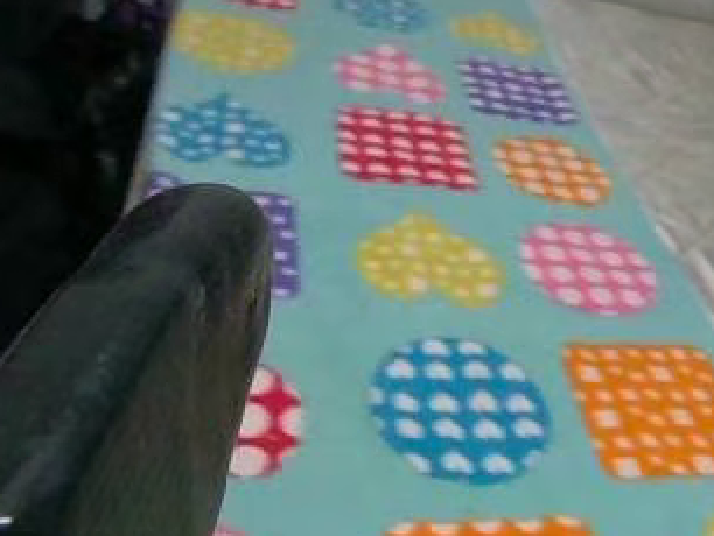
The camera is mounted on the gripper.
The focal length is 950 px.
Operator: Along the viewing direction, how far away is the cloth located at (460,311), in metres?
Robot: 0.766 m
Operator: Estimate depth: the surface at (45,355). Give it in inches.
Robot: 2.8 in
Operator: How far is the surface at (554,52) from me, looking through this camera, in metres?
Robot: 1.237 m
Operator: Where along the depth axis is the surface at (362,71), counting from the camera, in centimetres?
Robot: 106.4 cm
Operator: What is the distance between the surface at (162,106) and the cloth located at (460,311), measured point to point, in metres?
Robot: 0.356 m
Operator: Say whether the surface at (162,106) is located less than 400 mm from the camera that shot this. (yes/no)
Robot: No
